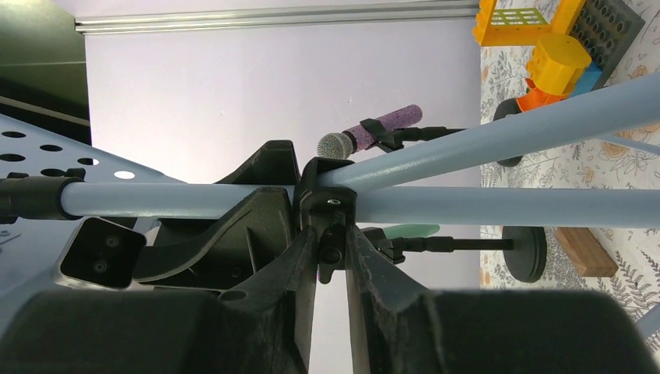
### Please identify which of the surface at (118, 133) and the surface at (461, 160) is nearest the camera.
A) the surface at (461, 160) B) the surface at (118, 133)
A) the surface at (461, 160)

### Could you figure out which of the surface at (165, 111) and the surface at (29, 72) is farther away?
A) the surface at (29, 72) B) the surface at (165, 111)
A) the surface at (29, 72)

### Need the camera-distance difference: the surface at (137, 158) minus the surface at (615, 52).
A) 49.5cm B) 8.7cm C) 15.5cm D) 27.7cm
A) 49.5cm

### I want to know how far the surface at (131, 67) is from the camera.
A) 81.1cm B) 25.8cm C) 45.7cm
A) 81.1cm

### I want to know how far the surface at (165, 111) is from the surface at (615, 52).
A) 59.5cm B) 83.4cm
B) 83.4cm

